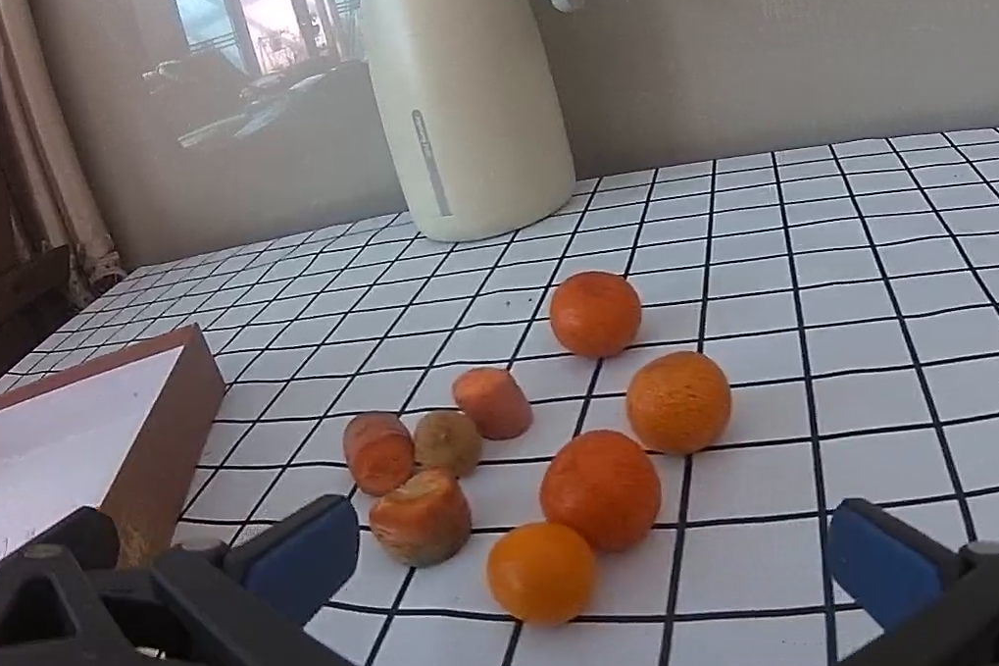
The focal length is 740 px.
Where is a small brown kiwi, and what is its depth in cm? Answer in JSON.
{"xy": [447, 441], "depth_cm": 28.0}
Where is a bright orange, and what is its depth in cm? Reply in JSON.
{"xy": [600, 486], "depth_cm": 22.0}
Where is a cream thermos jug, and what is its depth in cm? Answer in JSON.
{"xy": [453, 47], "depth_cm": 46.6}
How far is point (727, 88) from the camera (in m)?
0.572
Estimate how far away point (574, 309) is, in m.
0.331
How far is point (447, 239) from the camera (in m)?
0.533
